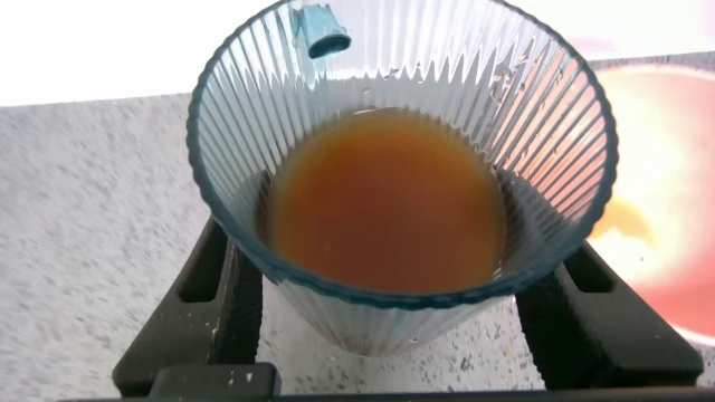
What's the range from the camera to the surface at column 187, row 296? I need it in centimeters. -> 7.9 cm
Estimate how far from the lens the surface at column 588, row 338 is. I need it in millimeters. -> 69 mm
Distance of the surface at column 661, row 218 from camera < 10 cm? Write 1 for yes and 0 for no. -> 0
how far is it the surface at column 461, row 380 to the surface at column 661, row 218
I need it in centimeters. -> 16.2 cm
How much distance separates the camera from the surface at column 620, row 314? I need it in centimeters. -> 7.1 cm
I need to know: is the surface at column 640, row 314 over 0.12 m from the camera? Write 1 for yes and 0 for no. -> 0
